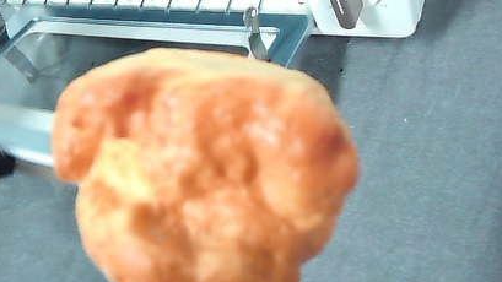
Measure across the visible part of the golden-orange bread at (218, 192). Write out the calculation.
Actual span ≈ 4.8 cm
Edge pixels: (55, 118), (326, 241)
Span in the image = √((326 − 55)² + (241 − 118)²) = 298 px
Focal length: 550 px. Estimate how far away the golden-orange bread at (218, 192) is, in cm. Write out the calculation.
Depth = focal length × actual span ÷ span in the image = 550 × 4.8 ÷ 298 = 8.9 cm
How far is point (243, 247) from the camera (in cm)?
7.9
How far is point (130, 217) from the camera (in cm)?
8.0
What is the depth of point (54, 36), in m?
0.496
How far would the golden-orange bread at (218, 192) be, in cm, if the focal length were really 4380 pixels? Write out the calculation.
Depth = focal length × actual span ÷ span in the image = 4380 × 4.8 ÷ 298 = 70.6 cm
